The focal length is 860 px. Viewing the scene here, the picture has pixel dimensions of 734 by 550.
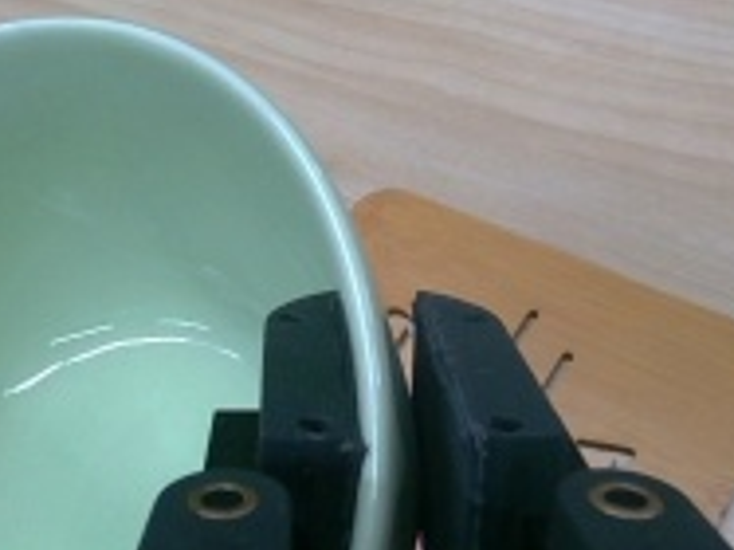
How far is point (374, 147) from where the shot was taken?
30.6 cm

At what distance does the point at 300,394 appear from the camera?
0.268ft

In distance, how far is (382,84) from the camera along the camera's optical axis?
321 millimetres

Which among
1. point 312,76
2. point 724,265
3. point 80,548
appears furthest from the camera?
point 312,76

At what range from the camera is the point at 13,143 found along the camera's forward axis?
0.160 meters

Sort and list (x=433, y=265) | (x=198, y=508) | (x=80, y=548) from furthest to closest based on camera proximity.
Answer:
(x=433, y=265) → (x=80, y=548) → (x=198, y=508)

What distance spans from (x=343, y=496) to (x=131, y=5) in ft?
1.174

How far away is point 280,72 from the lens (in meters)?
0.338

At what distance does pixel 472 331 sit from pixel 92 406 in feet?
0.359

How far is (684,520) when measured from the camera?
6.8 centimetres

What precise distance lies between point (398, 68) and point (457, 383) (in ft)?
0.834

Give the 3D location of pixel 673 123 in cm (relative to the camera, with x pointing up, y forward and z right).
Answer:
(4.8, 27.9, 9.6)

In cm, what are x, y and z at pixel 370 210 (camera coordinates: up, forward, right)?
(2.2, 29.1, 0.1)

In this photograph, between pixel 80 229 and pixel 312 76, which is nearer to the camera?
pixel 80 229

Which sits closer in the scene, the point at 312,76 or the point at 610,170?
the point at 610,170

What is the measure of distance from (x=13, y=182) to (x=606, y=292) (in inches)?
6.52

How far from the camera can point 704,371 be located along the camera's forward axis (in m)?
0.233

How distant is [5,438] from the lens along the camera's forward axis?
0.177 meters

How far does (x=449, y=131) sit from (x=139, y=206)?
0.158 meters

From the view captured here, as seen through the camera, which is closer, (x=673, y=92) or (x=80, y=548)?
(x=80, y=548)

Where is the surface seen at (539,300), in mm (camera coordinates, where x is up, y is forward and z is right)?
(-8, 256, 50)

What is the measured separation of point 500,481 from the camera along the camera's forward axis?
75 millimetres

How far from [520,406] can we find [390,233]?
8.05 inches
